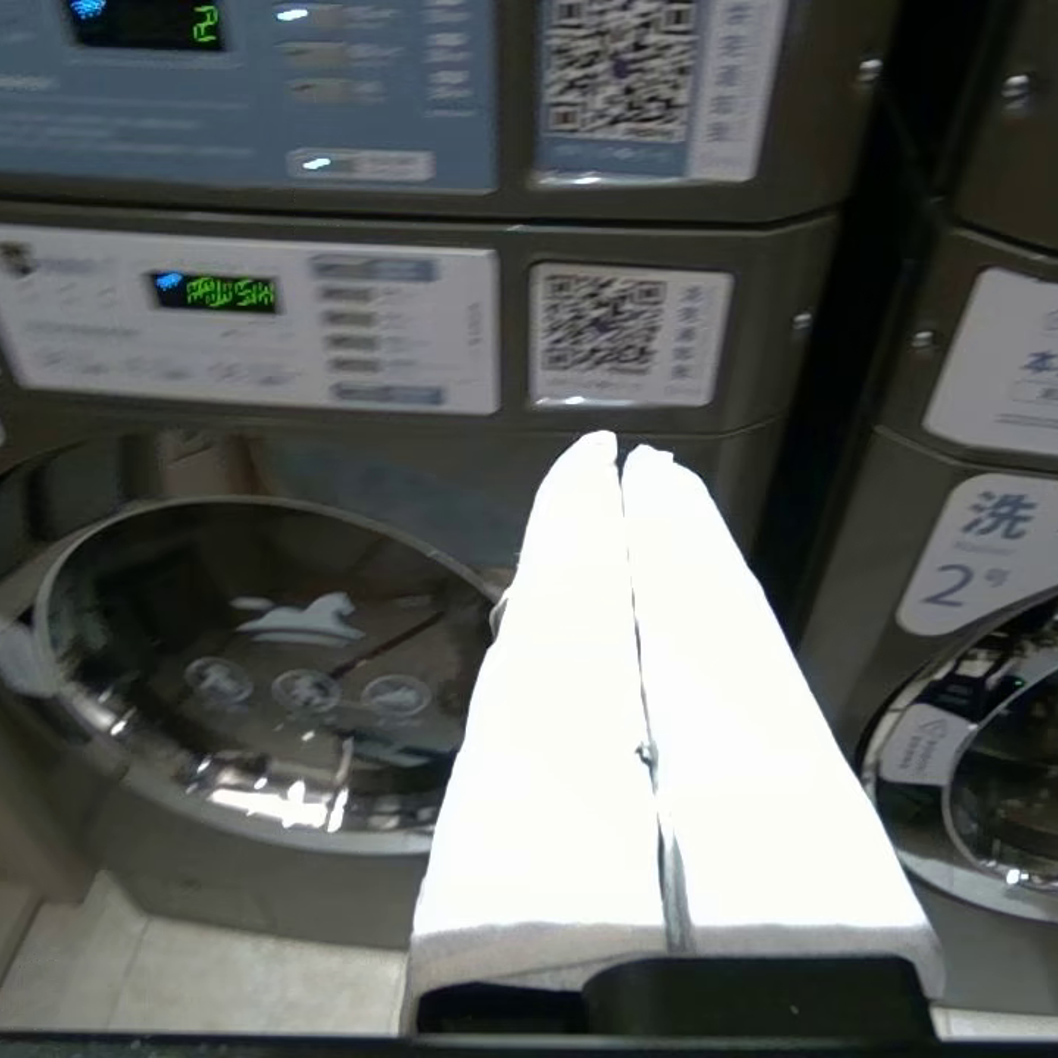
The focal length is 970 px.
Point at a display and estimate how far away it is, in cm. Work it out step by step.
Pixel: (181, 288)
Edge pixels: (154, 288), (277, 297)
Size in the image = sqrt((277 - 154)^2 + (297 - 288)^2) = 123 px
Actual size ≈ 6.5 cm
Distance = focal length * actual size / size in the image = 970 * 6.5 / 123 = 51.3 cm
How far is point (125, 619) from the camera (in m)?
0.75
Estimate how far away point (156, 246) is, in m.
0.48
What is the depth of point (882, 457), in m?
0.57
